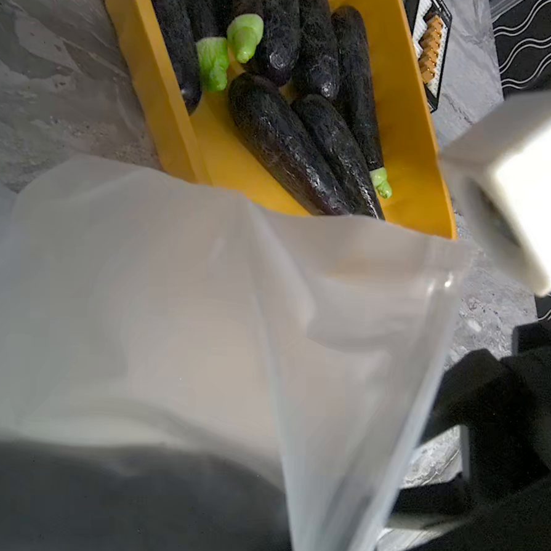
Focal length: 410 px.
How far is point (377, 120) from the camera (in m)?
0.390
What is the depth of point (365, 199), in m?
0.362
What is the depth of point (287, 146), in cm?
30.7
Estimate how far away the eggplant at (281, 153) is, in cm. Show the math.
Physical size ≈ 4.0 cm
Edges: (263, 166), (308, 135)
Apparent size = √((308 − 263)² + (166 − 135)²) = 55 px
Depth = focal length × physical size / apparent size = 410 × 4.0 / 55 = 29.8 cm
